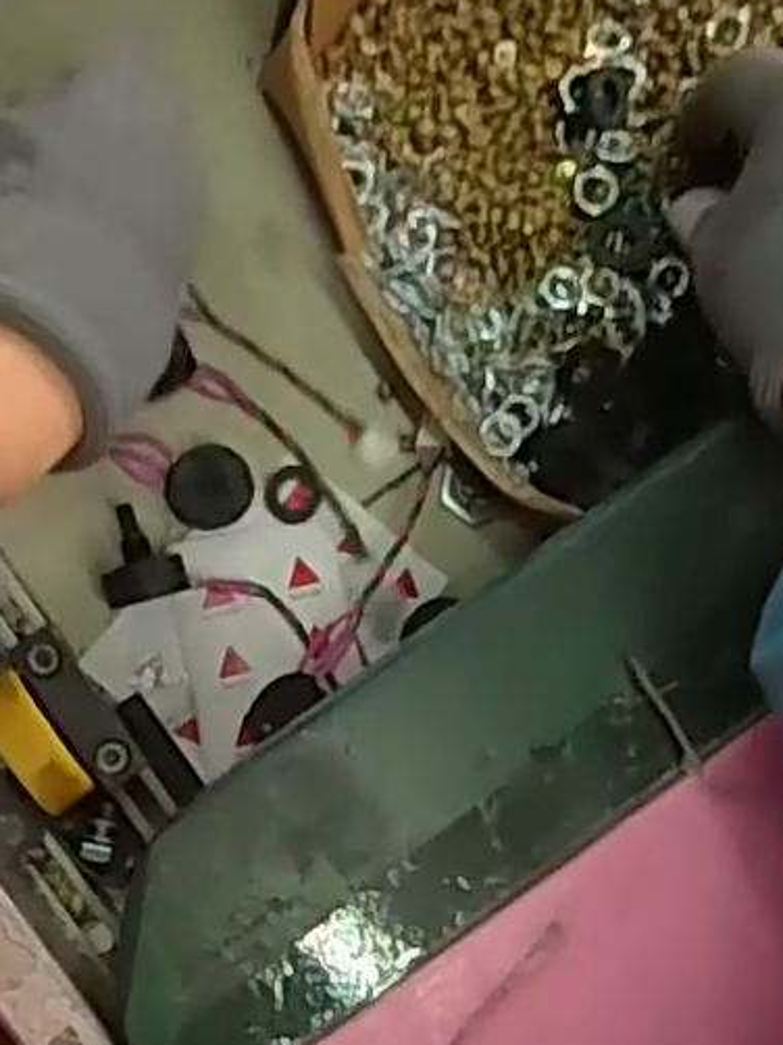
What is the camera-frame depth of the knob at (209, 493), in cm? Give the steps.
Edge pixels: (163, 487), (255, 487)
Actual size across the line of sight ≈ 3.1 cm
Size in pixels = 255 - 163 = 92 px
Focal length ≈ 1300 px
Depth = focal length · actual size / size in pixels = 1300 · 3.1 / 92 = 43.8 cm
